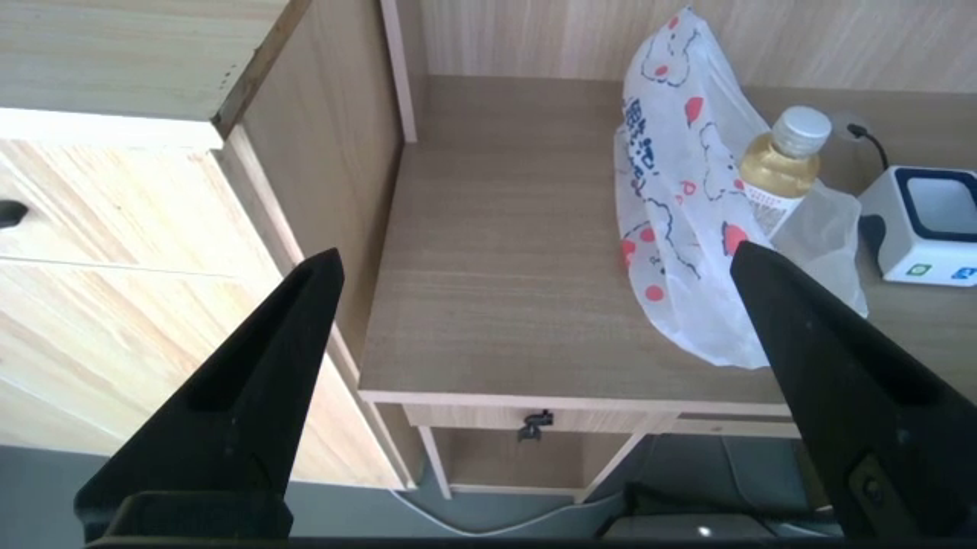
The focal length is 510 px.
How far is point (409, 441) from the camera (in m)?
0.920
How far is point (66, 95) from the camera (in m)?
0.283
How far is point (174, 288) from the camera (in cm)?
42.1
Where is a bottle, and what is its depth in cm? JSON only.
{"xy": [782, 162], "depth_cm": 42.4}
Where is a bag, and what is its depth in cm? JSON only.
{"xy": [693, 122], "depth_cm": 46.5}
